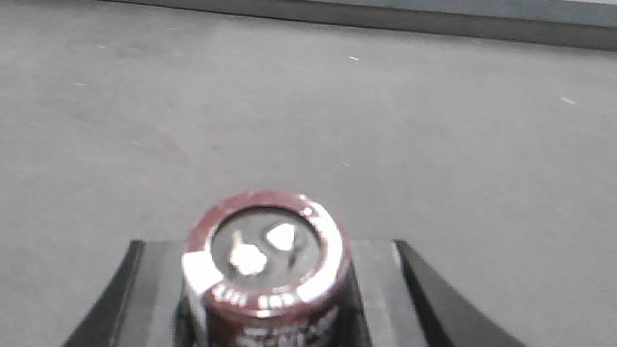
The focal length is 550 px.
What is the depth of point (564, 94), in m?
0.78
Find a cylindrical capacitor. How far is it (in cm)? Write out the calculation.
Pixel: (265, 259)
Endpoints: (191, 304), (340, 304)
Size in the image = 340 - 191 = 149 px
Real size ≈ 2.6 cm
Depth = focal length · real size / size in the image = 550 · 2.6 / 149 = 9.6 cm
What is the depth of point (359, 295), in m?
0.10
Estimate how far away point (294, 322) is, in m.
0.10
